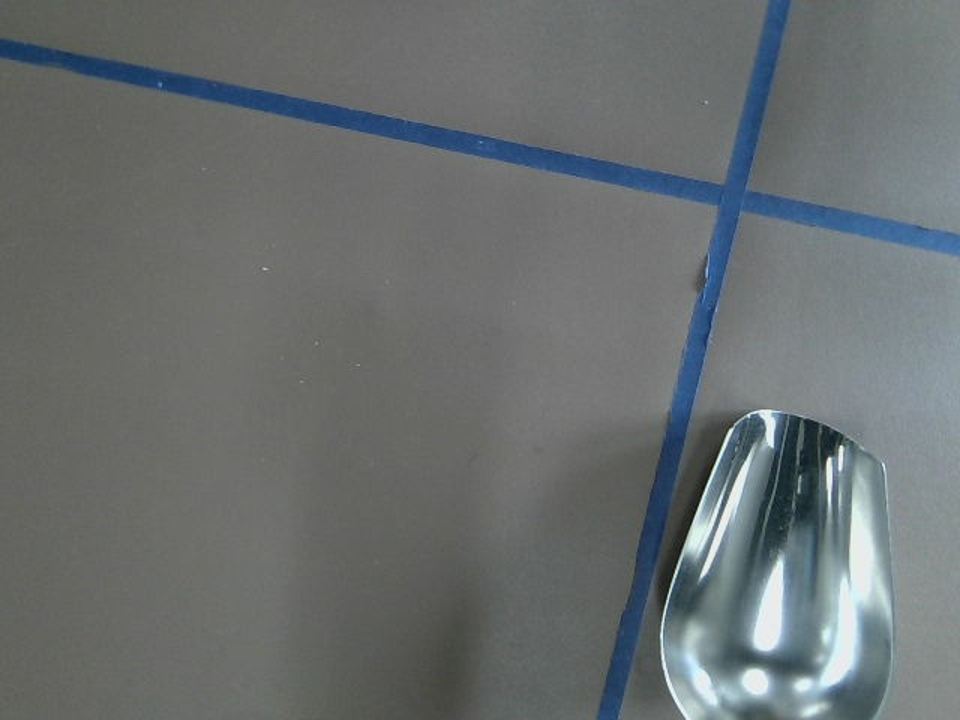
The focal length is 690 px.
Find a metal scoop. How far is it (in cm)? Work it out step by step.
Location: (780, 587)
Edges: (677, 564), (891, 564)
Span in the image = 891 - 677 = 214 px
Actual span ≈ 9.6 cm
Depth = focal length × actual span / span in the image = 690 × 9.6 / 214 = 31.0 cm
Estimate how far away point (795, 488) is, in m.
0.319
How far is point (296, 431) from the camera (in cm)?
34.5
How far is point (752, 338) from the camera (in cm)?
32.9
